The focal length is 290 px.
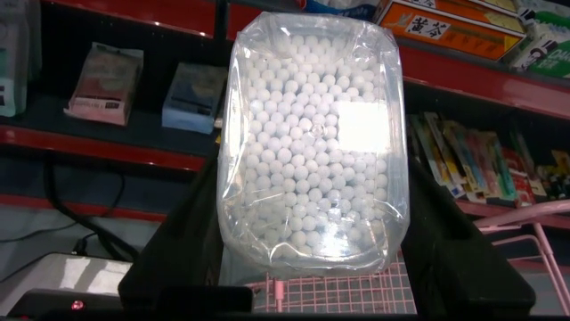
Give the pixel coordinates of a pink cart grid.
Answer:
[357, 290]

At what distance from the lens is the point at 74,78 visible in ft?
2.280

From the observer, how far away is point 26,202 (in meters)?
0.938

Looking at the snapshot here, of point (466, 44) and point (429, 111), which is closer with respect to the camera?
point (466, 44)

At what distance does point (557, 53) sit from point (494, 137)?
605 millimetres

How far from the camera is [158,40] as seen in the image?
2.508ft

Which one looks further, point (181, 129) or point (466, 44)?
point (181, 129)

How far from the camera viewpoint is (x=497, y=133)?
92.1 centimetres

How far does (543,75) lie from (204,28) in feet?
1.544

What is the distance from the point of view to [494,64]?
1.278 feet

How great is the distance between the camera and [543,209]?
437 millimetres

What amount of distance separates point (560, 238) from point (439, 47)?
53.11 inches

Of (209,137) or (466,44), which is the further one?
(209,137)

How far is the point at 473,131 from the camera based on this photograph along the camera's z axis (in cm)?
88.6

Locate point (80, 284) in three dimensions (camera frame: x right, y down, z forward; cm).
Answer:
(-52.7, 31.6, 75.0)

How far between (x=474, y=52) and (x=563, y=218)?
31.40 inches

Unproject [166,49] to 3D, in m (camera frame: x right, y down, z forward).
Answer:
(-0.313, -0.305, 0.773)

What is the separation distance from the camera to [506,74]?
39.4cm
